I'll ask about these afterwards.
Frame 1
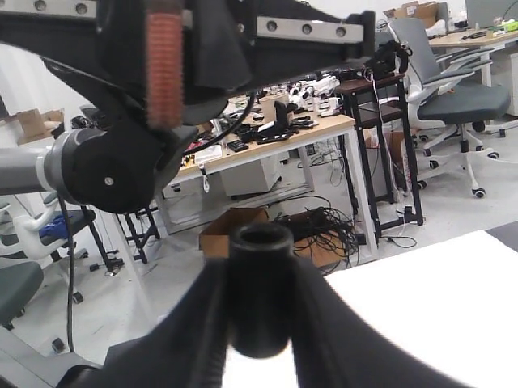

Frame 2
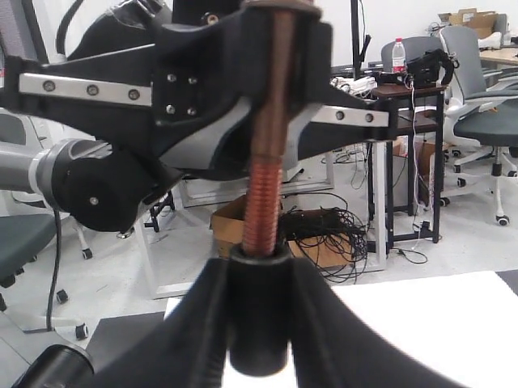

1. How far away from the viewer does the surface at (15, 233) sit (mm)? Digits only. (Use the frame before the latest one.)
2436
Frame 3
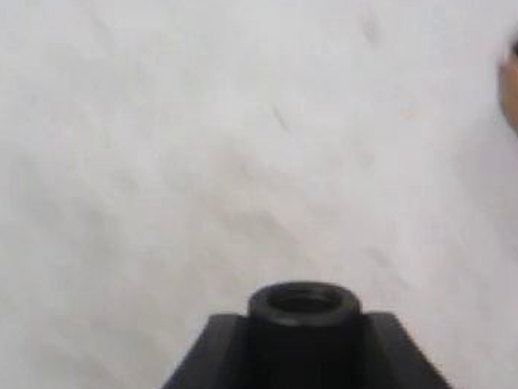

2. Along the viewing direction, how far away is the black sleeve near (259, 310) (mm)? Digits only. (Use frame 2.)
103
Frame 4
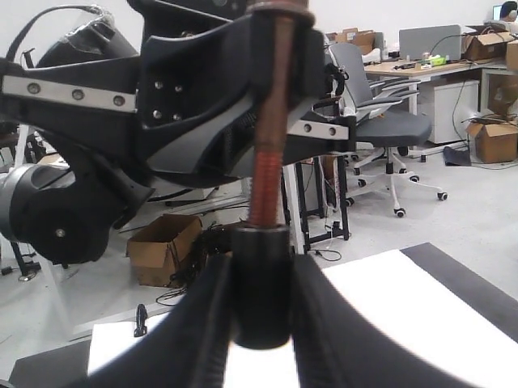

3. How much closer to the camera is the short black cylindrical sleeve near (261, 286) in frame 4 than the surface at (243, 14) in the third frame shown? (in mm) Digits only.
165
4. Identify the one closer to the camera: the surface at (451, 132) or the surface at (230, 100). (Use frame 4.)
surface at (230, 100)
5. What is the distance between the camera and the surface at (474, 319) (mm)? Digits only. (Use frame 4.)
607
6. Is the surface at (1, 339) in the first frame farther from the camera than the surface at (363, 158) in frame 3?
yes
